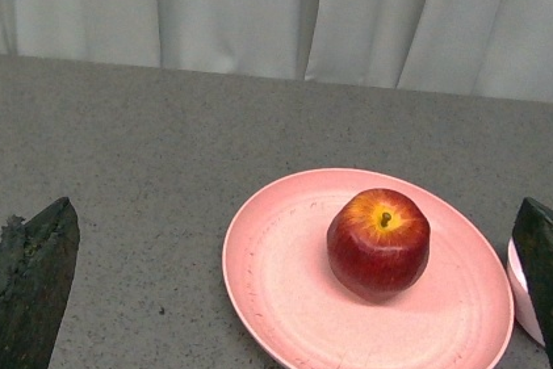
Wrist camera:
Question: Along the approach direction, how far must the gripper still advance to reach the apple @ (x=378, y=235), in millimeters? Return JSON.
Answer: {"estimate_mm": 213}

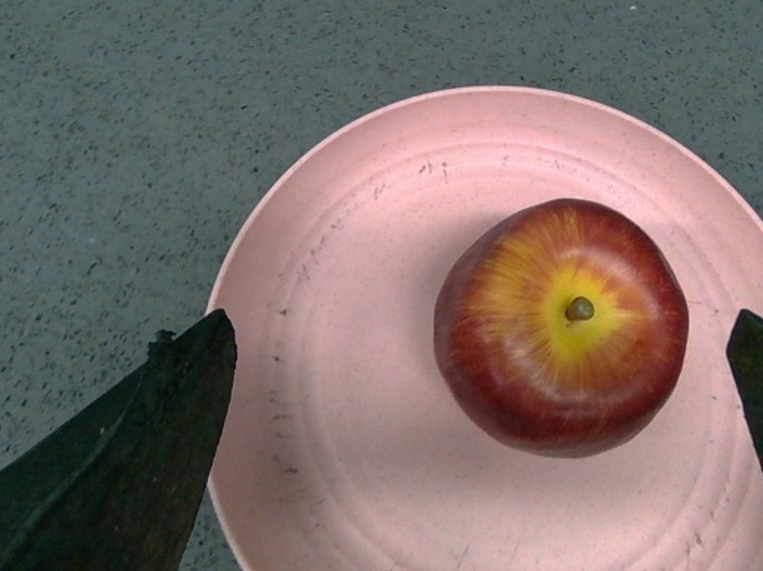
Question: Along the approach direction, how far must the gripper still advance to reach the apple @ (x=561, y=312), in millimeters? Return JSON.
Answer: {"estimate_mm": 56}

